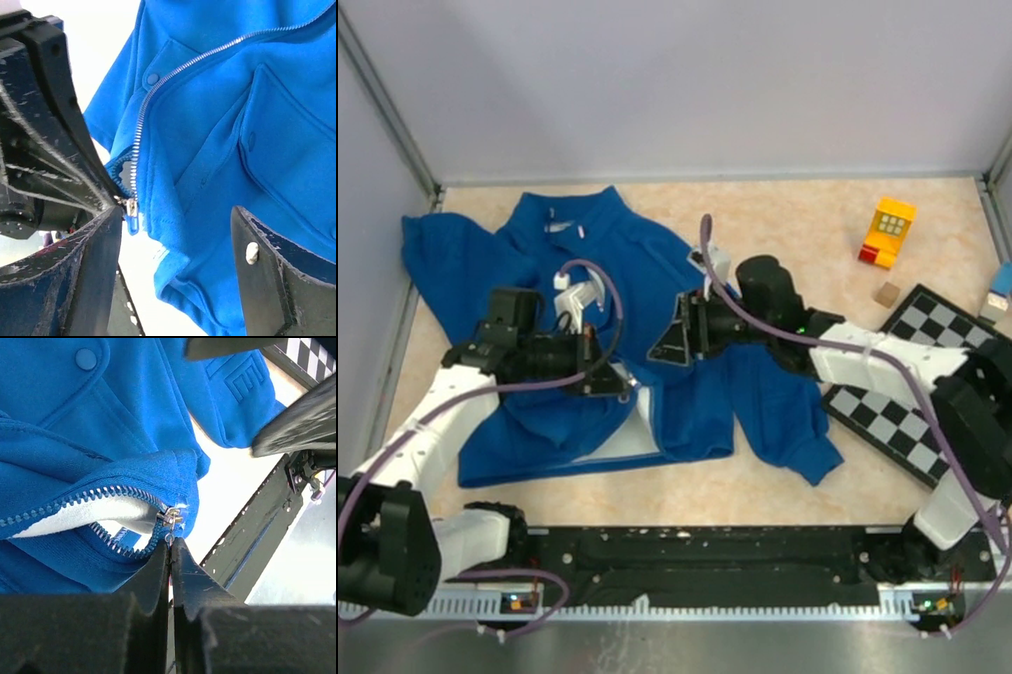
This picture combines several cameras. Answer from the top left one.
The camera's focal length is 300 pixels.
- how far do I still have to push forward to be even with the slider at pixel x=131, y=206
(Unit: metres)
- 0.03 m
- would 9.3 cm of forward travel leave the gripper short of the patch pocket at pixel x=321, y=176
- nope
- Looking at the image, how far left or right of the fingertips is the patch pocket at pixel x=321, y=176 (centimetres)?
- 11 cm to the right
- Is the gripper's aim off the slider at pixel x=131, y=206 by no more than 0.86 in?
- nope
